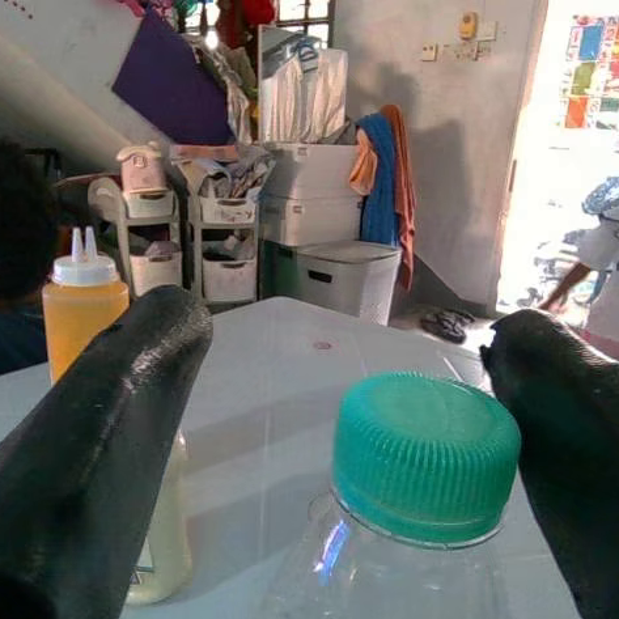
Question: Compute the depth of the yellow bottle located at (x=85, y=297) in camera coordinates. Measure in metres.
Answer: about 0.334 m

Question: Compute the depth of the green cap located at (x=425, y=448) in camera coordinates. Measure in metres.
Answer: about 0.074 m

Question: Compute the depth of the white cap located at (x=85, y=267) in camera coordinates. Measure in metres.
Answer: about 0.343 m

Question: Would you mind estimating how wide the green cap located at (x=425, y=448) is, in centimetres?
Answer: about 2.7 cm

